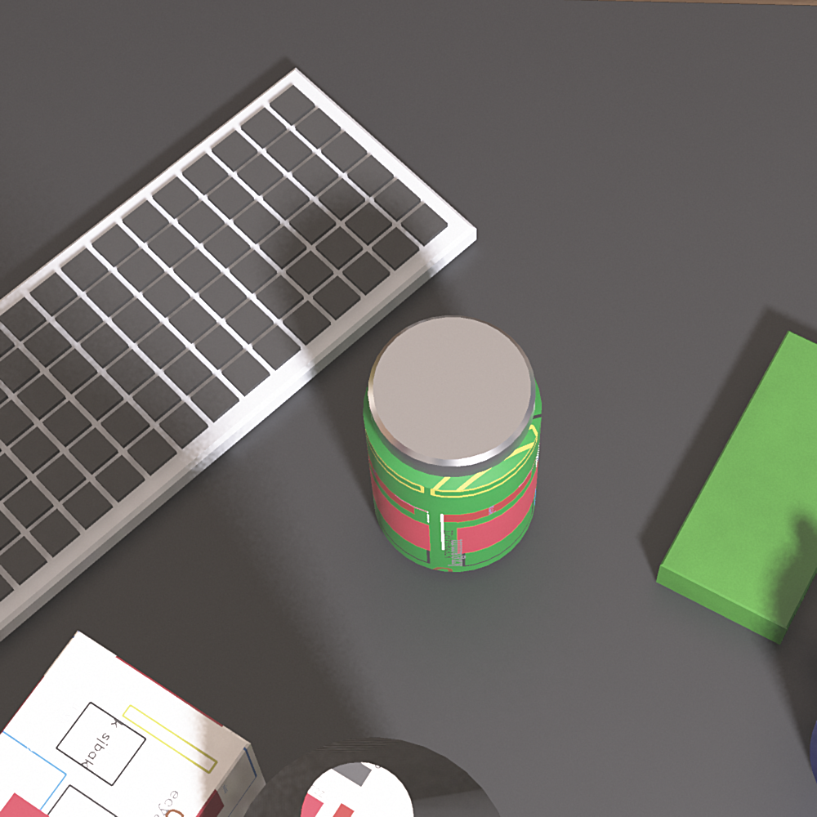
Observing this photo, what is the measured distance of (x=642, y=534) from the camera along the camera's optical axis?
895 mm

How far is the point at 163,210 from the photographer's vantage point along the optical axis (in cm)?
95.8

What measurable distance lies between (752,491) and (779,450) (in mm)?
24

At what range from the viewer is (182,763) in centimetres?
63.5

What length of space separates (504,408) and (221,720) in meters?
0.195

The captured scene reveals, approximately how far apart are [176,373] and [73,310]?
2.39 inches

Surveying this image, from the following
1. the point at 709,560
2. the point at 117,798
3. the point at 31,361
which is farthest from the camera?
the point at 31,361

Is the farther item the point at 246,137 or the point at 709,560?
the point at 246,137

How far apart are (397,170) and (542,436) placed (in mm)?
153

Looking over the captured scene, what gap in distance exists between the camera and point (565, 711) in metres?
0.862

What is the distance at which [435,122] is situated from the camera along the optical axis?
992 mm

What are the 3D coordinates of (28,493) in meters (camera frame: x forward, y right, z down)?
(0.894, -0.172, 0.039)

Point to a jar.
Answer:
(453, 442)

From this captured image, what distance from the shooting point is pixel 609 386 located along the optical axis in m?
0.927

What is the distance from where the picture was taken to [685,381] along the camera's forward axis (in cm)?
92.7

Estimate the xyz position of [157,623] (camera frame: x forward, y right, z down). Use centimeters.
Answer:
(88.4, -11.2, 9.6)

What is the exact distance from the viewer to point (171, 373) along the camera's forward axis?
36.13 inches

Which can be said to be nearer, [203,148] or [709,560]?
[709,560]
